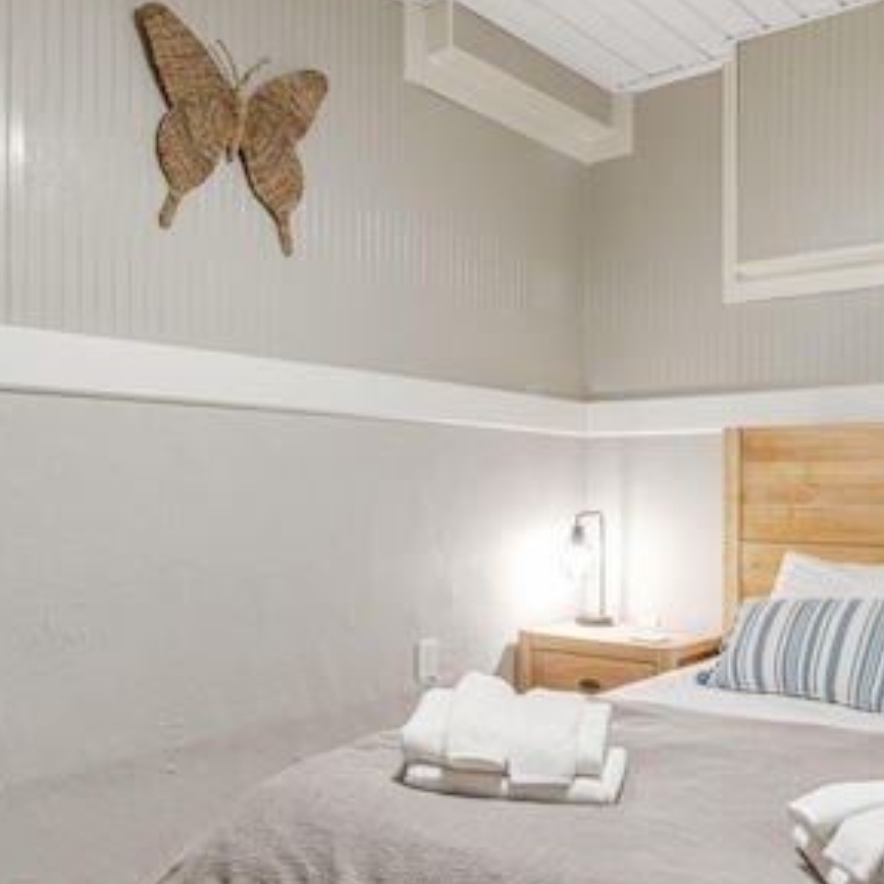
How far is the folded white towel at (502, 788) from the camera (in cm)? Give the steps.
Endpoints: (401, 782), (629, 765)
Real size ≈ 38.7 cm
Size in pixels = √((629 − 401)² + (782 − 765)²) = 229 px
Focal length ≈ 1000 px
Distance from the camera = focal length × real size ÷ size in pixels = 1000 × 38.7 ÷ 229 = 169.0 cm
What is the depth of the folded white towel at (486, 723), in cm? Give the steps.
Endpoints: (479, 672), (479, 773)
Real size ≈ 17.4 cm
Size in pixels = 773 − 672 = 101 px
Distance from the camera = focal length × real size ÷ size in pixels = 1000 × 17.4 ÷ 101 = 172.3 cm
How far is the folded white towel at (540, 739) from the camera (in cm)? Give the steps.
Endpoints: (545, 690), (545, 788)
Real size ≈ 16.7 cm
Size in pixels = 788 − 690 = 98 px
Distance from the camera = focal length × real size ÷ size in pixels = 1000 × 16.7 ÷ 98 = 170.4 cm
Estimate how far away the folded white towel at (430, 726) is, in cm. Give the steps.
Endpoints: (431, 688), (421, 764)
Real size ≈ 13.5 cm
Size in pixels = √((431 − 421)² + (764 − 688)²) = 77 px
Distance from the camera = focal length × real size ÷ size in pixels = 1000 × 13.5 ÷ 77 = 175.3 cm
